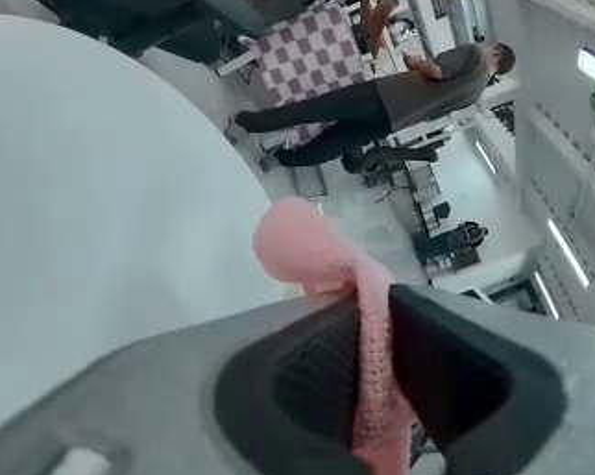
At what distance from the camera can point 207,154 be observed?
326 mm

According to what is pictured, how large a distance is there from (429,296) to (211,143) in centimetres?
31.3

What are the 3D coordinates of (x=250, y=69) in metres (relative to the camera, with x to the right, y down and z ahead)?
(-0.395, -1.157, 1.789)

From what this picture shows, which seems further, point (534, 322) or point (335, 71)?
point (335, 71)

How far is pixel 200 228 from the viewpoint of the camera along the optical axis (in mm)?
300

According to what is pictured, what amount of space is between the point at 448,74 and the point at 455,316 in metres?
1.312

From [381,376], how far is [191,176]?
268mm

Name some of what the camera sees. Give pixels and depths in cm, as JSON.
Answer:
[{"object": "cloth", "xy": [346, 278], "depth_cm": 11.1}]

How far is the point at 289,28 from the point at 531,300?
5768 mm

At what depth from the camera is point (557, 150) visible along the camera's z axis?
2609 millimetres

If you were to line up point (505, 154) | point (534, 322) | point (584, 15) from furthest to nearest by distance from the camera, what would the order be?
point (505, 154) > point (584, 15) > point (534, 322)

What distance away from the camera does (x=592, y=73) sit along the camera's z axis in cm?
116.4

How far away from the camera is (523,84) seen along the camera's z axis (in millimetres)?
2607

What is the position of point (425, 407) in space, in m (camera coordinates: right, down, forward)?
(0.041, 0.064, 0.093)

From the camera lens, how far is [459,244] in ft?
12.821

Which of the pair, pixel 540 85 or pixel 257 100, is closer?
pixel 257 100

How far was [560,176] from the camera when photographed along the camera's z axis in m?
2.850

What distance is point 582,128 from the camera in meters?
1.989
